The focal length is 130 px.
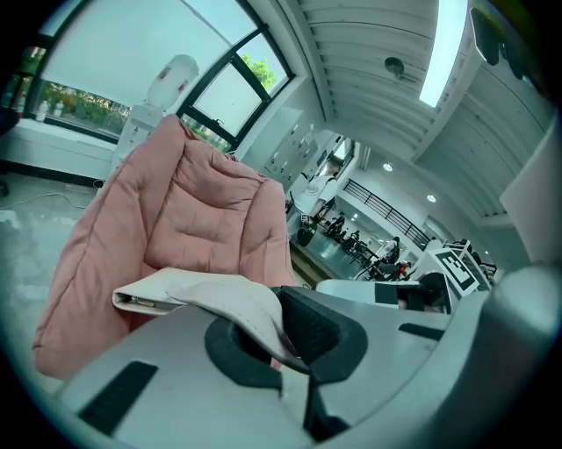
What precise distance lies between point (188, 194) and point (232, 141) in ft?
5.877

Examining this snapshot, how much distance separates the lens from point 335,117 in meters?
2.445

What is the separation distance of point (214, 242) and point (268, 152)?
1458mm

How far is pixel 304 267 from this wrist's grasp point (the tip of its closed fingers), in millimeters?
2109

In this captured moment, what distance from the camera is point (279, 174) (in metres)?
1.939

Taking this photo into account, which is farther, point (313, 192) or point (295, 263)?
point (295, 263)

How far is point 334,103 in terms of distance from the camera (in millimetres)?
2055

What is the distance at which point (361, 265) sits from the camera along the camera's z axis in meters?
4.284

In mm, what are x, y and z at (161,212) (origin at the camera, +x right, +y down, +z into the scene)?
(-401, -34, 363)

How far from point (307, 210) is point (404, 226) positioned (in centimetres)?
616.1

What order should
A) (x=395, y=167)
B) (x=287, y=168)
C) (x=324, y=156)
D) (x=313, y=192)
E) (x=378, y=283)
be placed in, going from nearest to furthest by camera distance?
(x=378, y=283), (x=313, y=192), (x=287, y=168), (x=324, y=156), (x=395, y=167)

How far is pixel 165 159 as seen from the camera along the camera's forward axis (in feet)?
1.088

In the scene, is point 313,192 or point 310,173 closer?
point 313,192

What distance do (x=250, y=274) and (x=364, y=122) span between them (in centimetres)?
323.9

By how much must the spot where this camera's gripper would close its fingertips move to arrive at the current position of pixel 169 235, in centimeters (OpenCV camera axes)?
(-38.9, -0.9, 27.2)

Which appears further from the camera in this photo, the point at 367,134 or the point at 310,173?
the point at 310,173

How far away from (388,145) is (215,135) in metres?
3.025

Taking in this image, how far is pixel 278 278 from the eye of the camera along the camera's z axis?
45.7 cm

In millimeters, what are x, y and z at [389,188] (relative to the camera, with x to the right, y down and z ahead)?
(4935, -1520, 4916)

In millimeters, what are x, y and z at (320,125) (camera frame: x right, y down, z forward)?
(898, -2160, 2517)

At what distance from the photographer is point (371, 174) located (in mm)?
5350

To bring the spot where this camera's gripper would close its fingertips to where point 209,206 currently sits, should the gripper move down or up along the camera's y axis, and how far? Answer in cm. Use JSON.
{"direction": "up", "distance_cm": 12.1}

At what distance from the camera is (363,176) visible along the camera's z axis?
5.532m

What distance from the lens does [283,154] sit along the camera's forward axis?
67.20 inches

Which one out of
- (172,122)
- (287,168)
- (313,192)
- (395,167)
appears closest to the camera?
(172,122)

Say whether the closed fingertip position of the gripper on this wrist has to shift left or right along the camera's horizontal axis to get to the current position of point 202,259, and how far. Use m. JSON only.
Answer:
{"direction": "left", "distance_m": 0.304}

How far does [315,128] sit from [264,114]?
4.365 ft
